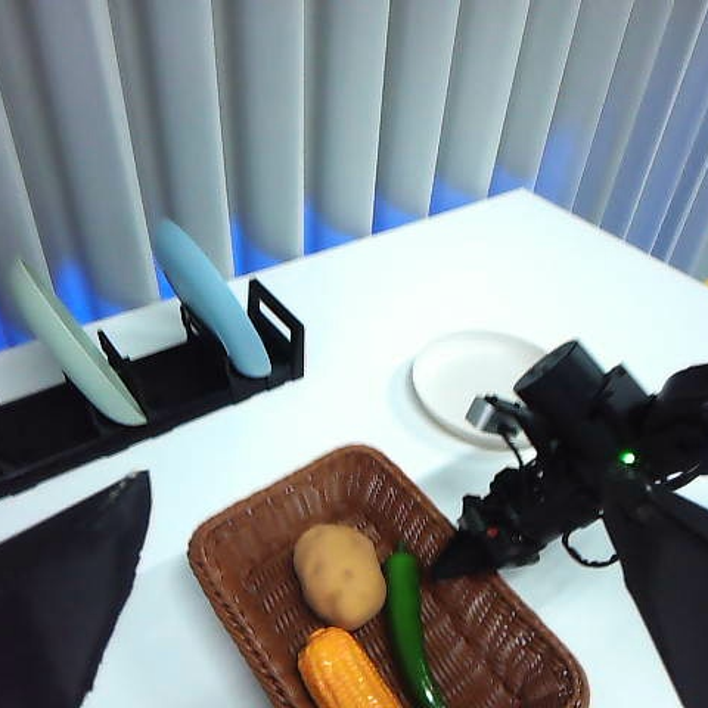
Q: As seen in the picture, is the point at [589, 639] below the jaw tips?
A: Yes.
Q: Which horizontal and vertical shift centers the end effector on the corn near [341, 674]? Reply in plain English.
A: The offset is 1.1in to the left and 12.4in down.
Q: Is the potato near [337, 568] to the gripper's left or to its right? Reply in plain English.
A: It's left for the potato near [337, 568].
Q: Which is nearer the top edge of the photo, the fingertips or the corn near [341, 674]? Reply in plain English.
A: The fingertips are closer to the top edge than the corn near [341, 674].
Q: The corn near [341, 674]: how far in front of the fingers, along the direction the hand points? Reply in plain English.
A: Something like 10.3in.
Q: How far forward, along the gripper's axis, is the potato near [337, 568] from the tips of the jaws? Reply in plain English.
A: 13.2in along the approach axis.
